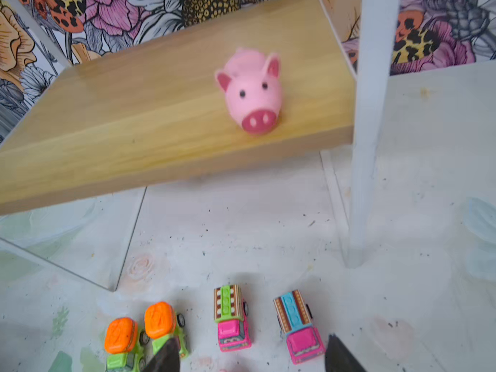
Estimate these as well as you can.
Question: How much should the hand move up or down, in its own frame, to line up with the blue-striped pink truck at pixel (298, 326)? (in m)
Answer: 0.08 m down

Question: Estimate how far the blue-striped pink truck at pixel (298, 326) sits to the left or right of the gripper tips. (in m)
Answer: 0.04 m to the right

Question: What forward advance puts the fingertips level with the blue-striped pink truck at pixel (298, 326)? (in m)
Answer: 0.08 m

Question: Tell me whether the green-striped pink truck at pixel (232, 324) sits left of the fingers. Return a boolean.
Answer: True

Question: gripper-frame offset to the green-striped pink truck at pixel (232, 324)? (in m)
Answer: 0.01 m to the left / 0.09 m down / 0.09 m forward

